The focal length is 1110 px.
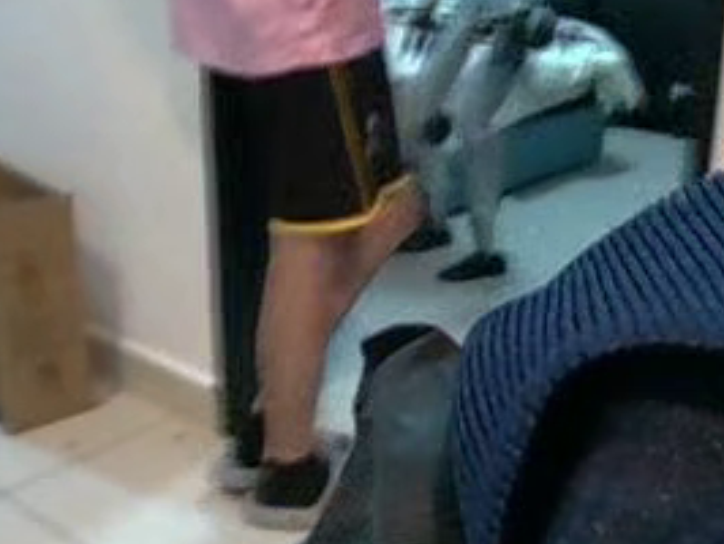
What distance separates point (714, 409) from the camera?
2.70 inches

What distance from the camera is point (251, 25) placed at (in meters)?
1.273

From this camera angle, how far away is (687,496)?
0.066 metres

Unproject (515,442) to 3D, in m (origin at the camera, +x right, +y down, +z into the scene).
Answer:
(0.010, 0.011, 0.068)

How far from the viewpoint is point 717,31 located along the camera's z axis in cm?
102.2

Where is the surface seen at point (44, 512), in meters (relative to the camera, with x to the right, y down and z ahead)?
(-0.444, 0.337, 1.543)

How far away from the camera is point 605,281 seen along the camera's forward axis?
0.076 meters

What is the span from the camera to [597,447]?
0.069 meters

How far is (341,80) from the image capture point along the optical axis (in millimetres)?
1287

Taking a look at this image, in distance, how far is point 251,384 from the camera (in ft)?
5.664

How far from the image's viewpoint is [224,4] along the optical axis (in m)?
1.289
